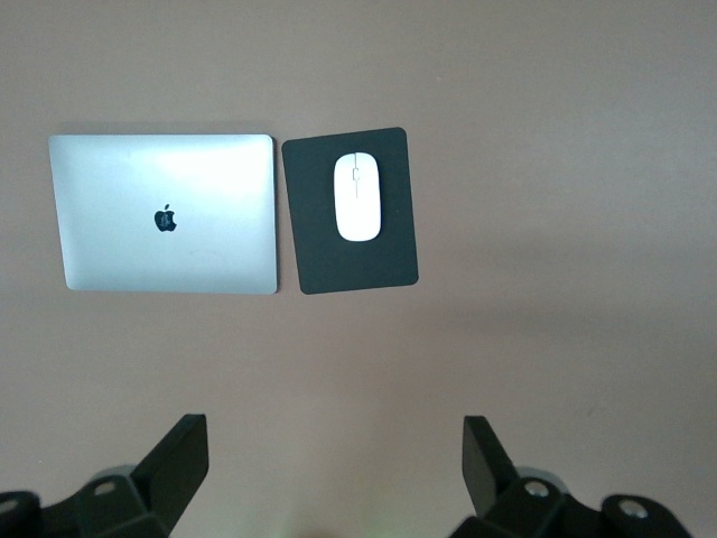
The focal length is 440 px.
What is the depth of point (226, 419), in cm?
64.8
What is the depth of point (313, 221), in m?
0.586
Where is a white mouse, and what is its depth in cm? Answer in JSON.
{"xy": [356, 196], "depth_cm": 55.9}
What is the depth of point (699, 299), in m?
0.583
